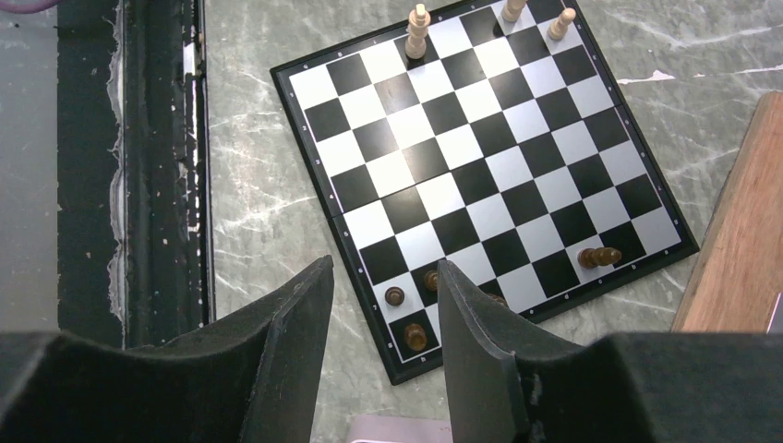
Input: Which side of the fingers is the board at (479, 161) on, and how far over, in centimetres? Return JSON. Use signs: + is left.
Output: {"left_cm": -7.3}
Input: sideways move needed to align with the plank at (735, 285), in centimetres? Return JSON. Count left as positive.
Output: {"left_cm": -28.9}
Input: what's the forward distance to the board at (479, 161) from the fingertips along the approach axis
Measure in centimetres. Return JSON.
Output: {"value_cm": 17.3}
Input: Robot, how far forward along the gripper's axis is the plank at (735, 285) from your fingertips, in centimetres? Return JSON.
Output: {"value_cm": 9.2}
